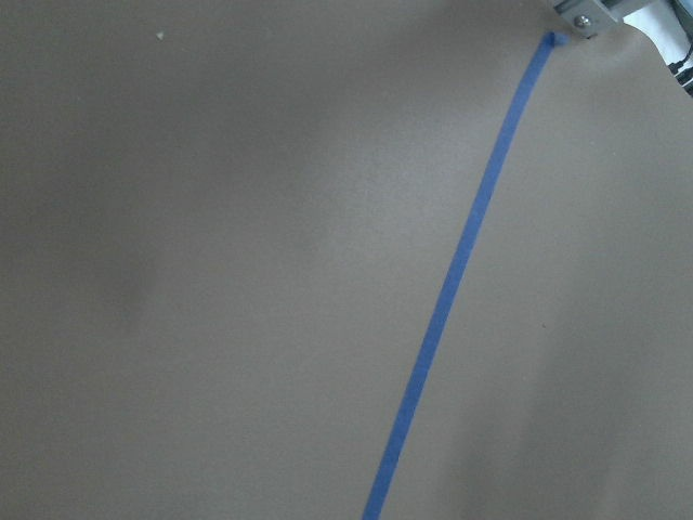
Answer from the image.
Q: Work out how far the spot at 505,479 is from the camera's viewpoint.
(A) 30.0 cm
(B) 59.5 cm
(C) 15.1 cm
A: A
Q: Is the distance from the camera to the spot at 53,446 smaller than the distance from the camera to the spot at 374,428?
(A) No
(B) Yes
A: B
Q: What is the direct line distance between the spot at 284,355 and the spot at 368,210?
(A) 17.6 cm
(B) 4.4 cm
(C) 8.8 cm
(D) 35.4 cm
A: C
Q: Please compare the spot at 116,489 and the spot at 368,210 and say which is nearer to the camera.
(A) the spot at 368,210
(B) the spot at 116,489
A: B
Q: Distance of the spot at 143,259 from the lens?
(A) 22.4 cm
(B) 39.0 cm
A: A
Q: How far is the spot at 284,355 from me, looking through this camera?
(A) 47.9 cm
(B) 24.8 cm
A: B
